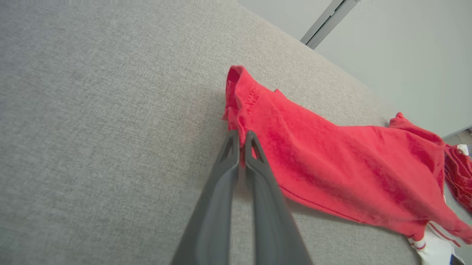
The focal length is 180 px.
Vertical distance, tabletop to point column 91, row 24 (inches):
0.0
